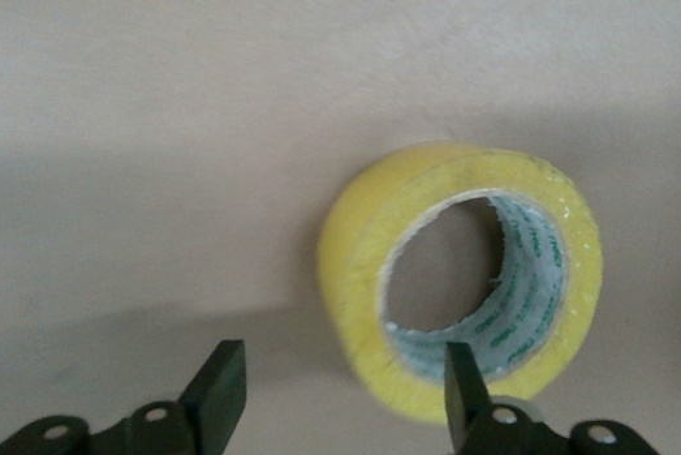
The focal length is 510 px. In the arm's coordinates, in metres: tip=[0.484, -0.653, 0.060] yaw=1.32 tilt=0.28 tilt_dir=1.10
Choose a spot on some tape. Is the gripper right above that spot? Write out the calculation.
Tape: at (525, 331)
Going straight down, the gripper lands at: (313, 312)
Error right in the picture ≈ 0.080 m
Error up in the picture ≈ -0.003 m
Picture right, in the arm's axes = (cos(yaw), sin(yaw)) = (cos(1.32), sin(1.32)) = (0.248, 0.969)
Picture up, in the arm's axes = (-sin(yaw), cos(yaw)) = (-0.969, 0.248)
Move = error right * picture right + error up * picture up = 0.080 * (0.248, 0.969) + (-0.003) * (-0.969, 0.248) = (0.023, 0.077) m
Target = tip + move = (0.484, -0.653) + (0.023, 0.077) = (0.507, -0.576) m
Distance to move = sqrt(0.023^2 + 0.077^2) = 0.080 m
Lined up (within 0.02 m)? 0.080 >= 0.02, so no
